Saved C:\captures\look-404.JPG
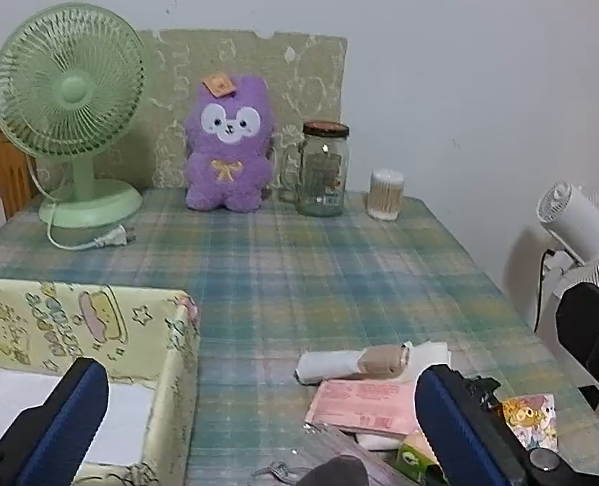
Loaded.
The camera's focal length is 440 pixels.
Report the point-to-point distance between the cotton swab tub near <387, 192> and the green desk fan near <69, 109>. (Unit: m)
0.48 metres

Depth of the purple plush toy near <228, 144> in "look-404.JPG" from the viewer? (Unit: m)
0.65 metres

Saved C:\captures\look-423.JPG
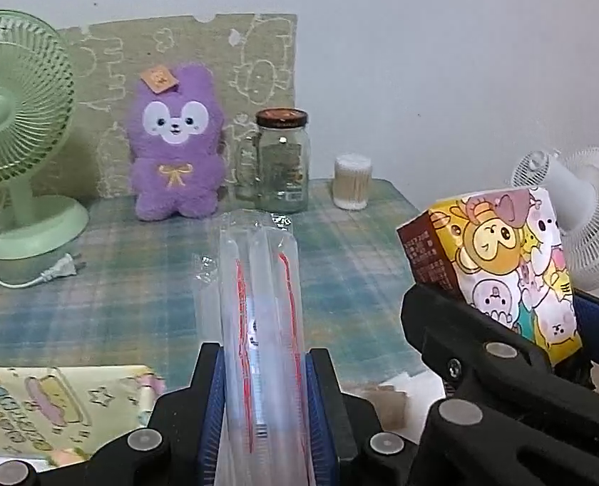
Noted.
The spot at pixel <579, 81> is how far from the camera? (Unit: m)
0.79 metres

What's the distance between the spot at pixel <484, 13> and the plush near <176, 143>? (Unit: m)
0.60 metres

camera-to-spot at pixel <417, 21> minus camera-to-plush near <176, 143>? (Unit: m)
0.09 metres

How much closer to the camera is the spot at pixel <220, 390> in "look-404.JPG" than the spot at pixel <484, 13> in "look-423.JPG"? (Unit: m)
0.33 metres

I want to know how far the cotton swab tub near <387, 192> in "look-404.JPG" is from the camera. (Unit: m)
0.69 metres

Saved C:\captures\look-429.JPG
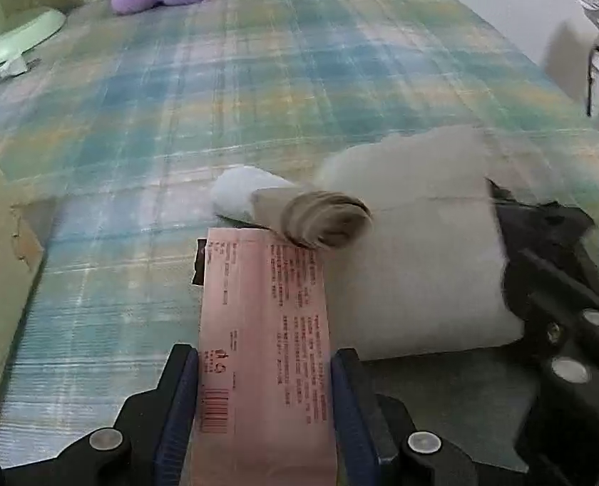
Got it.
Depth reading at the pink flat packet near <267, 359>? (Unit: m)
0.12 metres

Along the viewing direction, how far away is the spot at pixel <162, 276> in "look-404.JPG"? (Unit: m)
0.49 metres

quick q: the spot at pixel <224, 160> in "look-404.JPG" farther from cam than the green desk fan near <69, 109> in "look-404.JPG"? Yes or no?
yes

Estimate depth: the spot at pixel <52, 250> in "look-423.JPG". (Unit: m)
0.52 metres

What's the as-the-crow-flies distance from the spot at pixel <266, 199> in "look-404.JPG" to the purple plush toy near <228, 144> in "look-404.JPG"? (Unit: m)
0.13 metres

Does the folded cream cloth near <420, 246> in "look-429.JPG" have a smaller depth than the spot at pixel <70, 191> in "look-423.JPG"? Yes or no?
yes

